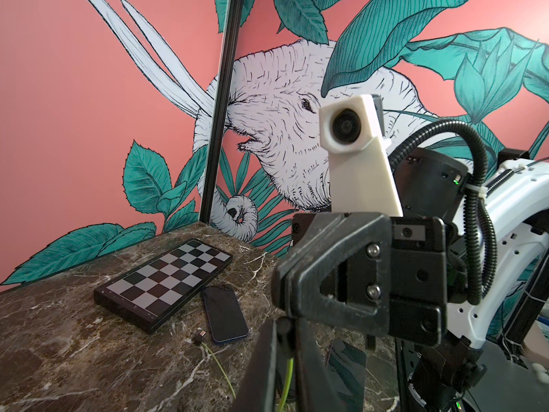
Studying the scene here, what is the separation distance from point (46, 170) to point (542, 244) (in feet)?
2.832

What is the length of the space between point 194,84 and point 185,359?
69.4 centimetres

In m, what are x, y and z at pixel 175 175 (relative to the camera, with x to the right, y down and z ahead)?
(-0.329, -0.097, 0.787)

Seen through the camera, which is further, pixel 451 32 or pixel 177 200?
pixel 177 200

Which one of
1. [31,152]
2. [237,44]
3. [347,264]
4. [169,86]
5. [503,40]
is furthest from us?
[237,44]

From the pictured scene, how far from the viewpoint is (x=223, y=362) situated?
0.415 m

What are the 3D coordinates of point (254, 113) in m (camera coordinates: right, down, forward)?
(-0.069, -0.302, 0.805)

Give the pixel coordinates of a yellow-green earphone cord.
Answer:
[289,370]

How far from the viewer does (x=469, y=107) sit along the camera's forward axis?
1.761ft

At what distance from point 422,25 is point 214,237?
2.683ft

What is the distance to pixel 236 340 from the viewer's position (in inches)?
18.11

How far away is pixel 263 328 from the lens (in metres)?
0.088

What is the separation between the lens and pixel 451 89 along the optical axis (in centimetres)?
54.4

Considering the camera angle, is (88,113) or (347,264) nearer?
(347,264)

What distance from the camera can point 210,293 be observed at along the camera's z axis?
55.5 centimetres

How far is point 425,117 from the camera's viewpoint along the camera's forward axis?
582mm

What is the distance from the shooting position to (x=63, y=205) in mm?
528
